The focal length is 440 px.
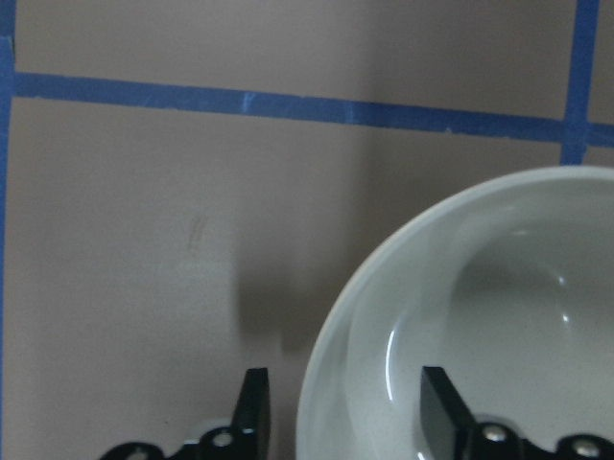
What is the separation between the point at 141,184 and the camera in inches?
7.14

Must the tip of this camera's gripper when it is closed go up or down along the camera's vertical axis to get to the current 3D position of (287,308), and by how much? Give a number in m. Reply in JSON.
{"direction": "up", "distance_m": 0.025}

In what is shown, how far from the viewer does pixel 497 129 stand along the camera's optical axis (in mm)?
180

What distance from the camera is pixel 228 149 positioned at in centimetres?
18.1

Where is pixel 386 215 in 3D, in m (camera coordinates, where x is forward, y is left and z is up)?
(0.182, -0.031, 0.007)

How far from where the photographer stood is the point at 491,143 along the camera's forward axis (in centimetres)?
18.1

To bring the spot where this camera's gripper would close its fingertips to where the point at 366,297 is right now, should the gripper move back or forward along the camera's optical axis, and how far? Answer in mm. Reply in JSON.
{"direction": "forward", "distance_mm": 26}

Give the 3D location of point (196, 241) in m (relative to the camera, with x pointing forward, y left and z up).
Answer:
(0.184, 0.047, -0.004)

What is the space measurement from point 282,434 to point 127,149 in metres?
0.137

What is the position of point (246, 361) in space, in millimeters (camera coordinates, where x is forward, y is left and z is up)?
(189, 27, -55)

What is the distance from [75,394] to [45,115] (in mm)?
115

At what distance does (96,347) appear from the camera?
18.5cm

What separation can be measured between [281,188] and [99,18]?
9.8 cm

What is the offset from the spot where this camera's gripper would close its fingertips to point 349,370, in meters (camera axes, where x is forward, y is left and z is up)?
(0.027, -0.004, -0.001)

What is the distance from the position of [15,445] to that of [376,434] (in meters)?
0.151

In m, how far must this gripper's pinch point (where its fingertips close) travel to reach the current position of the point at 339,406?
0.024

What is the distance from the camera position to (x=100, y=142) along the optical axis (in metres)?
0.179

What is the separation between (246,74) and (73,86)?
0.069m

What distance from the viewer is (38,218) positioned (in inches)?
7.08

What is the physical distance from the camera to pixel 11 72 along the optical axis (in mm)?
176

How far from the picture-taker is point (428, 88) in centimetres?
17.9

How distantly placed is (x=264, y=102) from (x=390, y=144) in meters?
0.054
